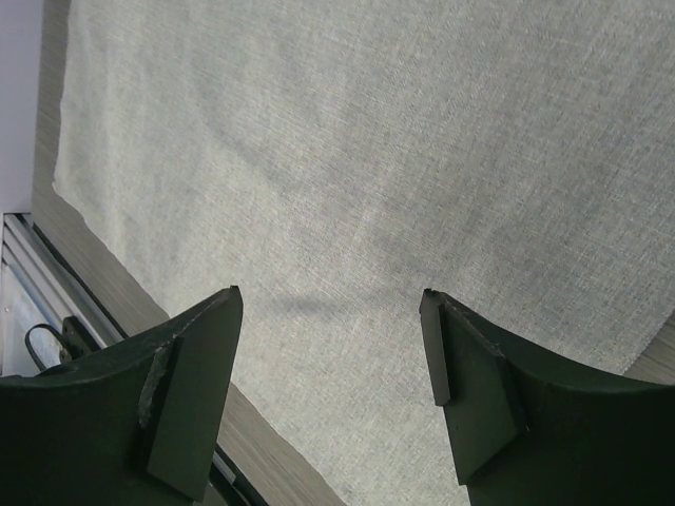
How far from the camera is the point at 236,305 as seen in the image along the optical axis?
5.73 inches

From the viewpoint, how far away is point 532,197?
17.1 centimetres

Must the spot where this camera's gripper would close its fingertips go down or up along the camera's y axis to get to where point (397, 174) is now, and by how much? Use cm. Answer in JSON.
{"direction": "up", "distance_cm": 5.7}

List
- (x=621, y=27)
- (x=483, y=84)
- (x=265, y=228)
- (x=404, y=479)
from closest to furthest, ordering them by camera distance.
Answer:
(x=621, y=27) → (x=483, y=84) → (x=404, y=479) → (x=265, y=228)

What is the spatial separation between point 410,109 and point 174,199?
20.7cm

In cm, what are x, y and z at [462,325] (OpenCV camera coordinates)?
(3.3, 1.9, 10.9)

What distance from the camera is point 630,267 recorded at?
0.506ft

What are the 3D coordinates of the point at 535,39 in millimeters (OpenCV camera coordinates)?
(78, -85, 162)

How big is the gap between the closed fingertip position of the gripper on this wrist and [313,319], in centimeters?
10.6

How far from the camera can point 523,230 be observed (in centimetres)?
17.5

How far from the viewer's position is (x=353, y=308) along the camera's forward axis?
9.15 inches

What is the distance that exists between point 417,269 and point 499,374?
12.5cm

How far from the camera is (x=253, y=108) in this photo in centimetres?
25.8

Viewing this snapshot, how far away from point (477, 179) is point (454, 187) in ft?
0.036

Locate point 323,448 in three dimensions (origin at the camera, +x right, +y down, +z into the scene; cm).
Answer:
(-1.0, 12.5, 26.2)

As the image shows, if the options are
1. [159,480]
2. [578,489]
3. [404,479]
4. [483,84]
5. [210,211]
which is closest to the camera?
[578,489]

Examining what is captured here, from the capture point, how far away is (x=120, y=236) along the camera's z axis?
379 millimetres

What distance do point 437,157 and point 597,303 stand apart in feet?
0.299

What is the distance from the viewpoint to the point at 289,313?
26.3 cm

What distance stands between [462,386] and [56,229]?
0.505m

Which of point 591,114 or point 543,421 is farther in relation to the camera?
point 591,114

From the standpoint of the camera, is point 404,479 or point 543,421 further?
point 404,479

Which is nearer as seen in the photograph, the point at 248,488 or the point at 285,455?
the point at 285,455

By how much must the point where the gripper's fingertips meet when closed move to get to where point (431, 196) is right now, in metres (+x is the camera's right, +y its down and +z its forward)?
(0.047, -0.045, 0.048)

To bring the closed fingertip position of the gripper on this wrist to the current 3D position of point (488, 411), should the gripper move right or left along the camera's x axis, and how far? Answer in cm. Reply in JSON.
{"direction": "right", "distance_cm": 3.5}

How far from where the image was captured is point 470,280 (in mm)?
191

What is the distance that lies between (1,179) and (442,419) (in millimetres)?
609
